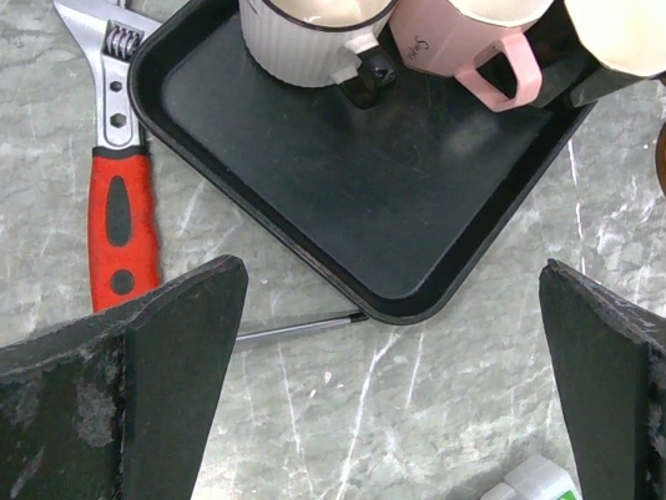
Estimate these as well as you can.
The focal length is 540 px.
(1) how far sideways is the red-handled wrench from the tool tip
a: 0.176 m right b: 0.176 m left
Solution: b
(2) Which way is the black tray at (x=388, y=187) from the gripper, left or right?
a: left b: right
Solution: a
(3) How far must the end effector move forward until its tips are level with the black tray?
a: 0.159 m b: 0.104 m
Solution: a
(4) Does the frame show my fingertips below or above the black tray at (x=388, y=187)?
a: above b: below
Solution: b
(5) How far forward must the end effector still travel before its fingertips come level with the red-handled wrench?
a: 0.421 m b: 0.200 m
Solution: b
